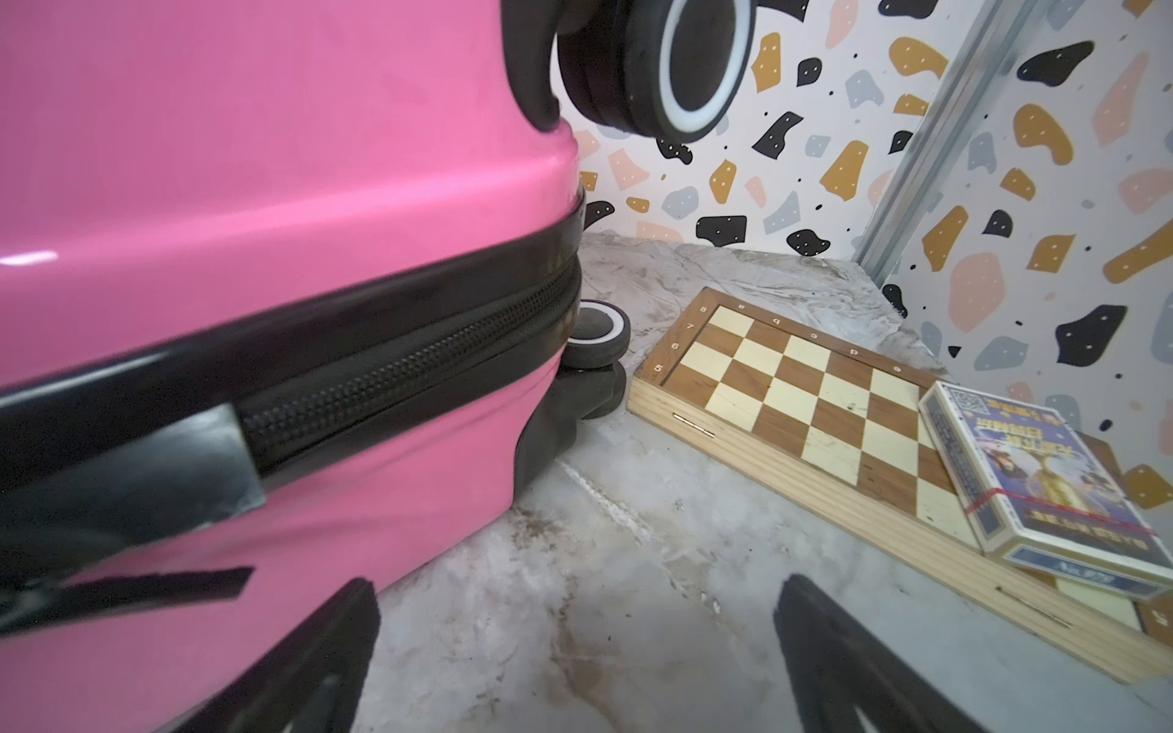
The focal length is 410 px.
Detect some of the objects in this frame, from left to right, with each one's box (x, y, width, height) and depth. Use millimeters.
1. pink suitcase: [0, 0, 688, 732], 80 mm
2. wooden chessboard: [629, 288, 544, 396], 222 mm

